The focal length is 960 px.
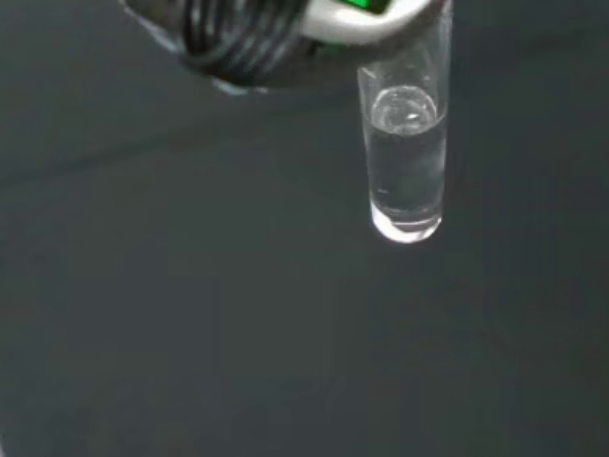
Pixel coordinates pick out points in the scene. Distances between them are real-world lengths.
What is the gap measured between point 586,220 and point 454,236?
0.251 ft

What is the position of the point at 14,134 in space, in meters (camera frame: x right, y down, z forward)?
(-0.169, -0.055, 0.559)

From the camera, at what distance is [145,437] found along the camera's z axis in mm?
436

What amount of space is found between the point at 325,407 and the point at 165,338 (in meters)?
0.087

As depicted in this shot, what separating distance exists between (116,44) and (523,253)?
0.290 m

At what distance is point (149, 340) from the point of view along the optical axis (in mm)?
472

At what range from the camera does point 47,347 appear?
464 mm

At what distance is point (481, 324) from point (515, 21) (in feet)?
0.856

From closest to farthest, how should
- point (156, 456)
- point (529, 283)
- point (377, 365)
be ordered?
1. point (156, 456)
2. point (377, 365)
3. point (529, 283)

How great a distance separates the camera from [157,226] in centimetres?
52.0

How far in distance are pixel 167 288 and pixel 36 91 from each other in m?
0.173

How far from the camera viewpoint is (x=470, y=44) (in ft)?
2.110

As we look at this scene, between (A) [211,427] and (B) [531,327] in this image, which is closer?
(A) [211,427]

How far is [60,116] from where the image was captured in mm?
571

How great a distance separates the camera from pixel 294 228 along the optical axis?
20.74 inches

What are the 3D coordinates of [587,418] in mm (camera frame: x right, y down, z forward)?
(134, 90, 460)

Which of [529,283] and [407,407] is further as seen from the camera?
[529,283]

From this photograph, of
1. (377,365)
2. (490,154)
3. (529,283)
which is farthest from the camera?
(490,154)

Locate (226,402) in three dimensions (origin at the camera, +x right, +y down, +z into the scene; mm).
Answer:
(-37, 83, 451)

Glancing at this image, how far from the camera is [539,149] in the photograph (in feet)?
1.904

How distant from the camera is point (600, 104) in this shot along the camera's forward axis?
0.611 metres

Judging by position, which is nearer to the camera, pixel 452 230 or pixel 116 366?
pixel 116 366

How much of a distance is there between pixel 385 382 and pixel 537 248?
0.126 metres
